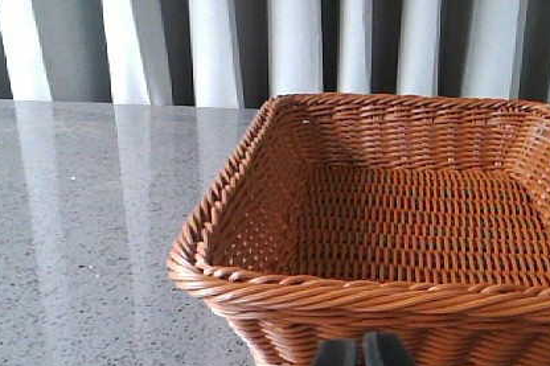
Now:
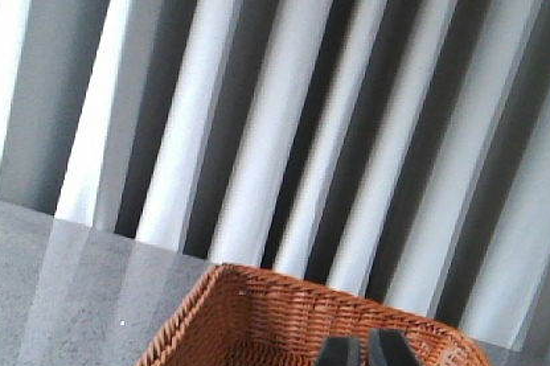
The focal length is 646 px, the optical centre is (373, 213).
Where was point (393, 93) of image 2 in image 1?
out of view
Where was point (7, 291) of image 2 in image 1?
[83, 174]
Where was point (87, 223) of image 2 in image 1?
[145, 102]
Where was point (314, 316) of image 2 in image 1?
[385, 126]
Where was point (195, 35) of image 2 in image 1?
out of view
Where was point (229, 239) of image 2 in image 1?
[284, 79]
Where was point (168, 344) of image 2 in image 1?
[236, 171]
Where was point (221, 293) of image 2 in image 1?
[284, 125]
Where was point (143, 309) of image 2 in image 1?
[217, 163]
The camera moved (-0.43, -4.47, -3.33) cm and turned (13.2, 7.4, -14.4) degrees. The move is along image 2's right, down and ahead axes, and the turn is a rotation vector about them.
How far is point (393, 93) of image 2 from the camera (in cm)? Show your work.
Match in image 1: out of view, so can't triangulate
Depth by eye: about 77.9 cm
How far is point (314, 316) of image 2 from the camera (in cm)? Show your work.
Match in image 1: (385, 126)
Lens distortion: small
Corrected for the turn = (385, 126) rotated by (-13.2, -7.4, 14.4) degrees = (305, 269)
Shift in y = 269 - 316 = -47 px
Pixels from centre = 269 - 213 = 56 px
Depth = (focal length * move down - pixels from centre * move ahead) / shift = (646 * (-4.47) - 56 * (-3.33)) / (-47) = (-2887.62 - (-186.48)) / (-47) = -2701.14 / (-47) = 57.5 cm
